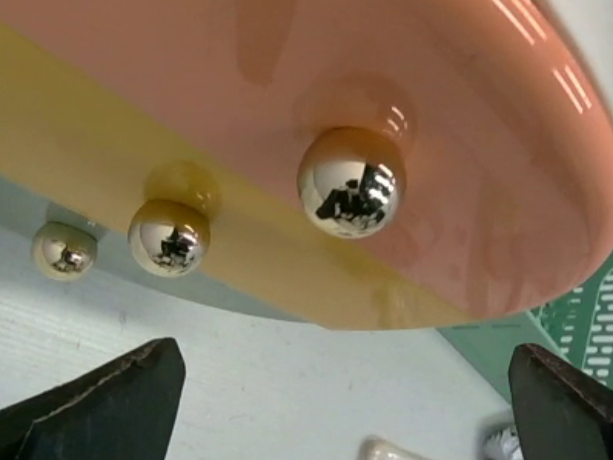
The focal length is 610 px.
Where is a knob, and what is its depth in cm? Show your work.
Location: (169, 231)
Opposite edges: (129, 226), (205, 251)
Apparent size = √((205 - 129)² + (251 - 226)²) = 80 px
Physical size ≈ 2.2 cm
Depth = focal length · physical size / apparent size = 610 · 2.2 / 80 = 16.8 cm
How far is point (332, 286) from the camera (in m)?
0.207
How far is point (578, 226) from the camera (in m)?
0.144
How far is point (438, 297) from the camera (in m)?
0.199
